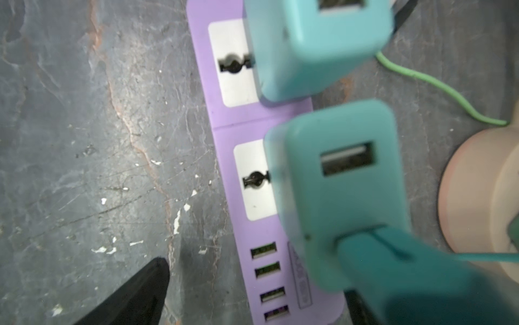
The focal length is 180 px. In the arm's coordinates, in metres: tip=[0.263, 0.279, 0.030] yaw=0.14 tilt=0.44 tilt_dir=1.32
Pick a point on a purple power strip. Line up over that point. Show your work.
Purple power strip: pixel (242, 124)
Where the gripper would land: (251, 264)
Gap right in the image ≈ -0.006 m
Gap up in the image ≈ 0.066 m
Image right, in the arm's axes = (cos(yaw), sin(yaw)) = (cos(0.14), sin(0.14)) = (0.990, 0.140)
Image up, in the arm's axes = (-sin(yaw), cos(yaw)) = (-0.140, 0.990)
Move = gap right × image right + gap up × image up = -0.006 × (0.990, 0.140) + 0.066 × (-0.140, 0.990) = (-0.015, 0.065) m
Goal = tip + move = (0.263, 0.279) + (-0.015, 0.065) = (0.248, 0.344) m
Distance to move = √((-0.015)² + 0.065²) = 0.067 m
Lined up before moving (within 0.02 m)? 0.067 ≥ 0.02, so no
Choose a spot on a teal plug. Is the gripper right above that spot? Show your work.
Teal plug: pixel (310, 39)
Where the gripper would land: (251, 264)
Gap right in the image ≈ 0.004 m
Gap up in the image ≈ 0.078 m
Image right, in the arm's axes = (cos(yaw), sin(yaw)) = (cos(0.14), sin(0.14)) = (0.990, 0.140)
Image up, in the arm's axes = (-sin(yaw), cos(yaw)) = (-0.140, 0.990)
Move = gap right × image right + gap up × image up = 0.004 × (0.990, 0.140) + 0.078 × (-0.140, 0.990) = (-0.007, 0.078) m
Goal = tip + move = (0.263, 0.279) + (-0.007, 0.078) = (0.256, 0.357) m
Distance to move = √((-0.007)² + 0.078²) = 0.078 m
Lined up (within 0.02 m)? 0.078 ≥ 0.02, so no
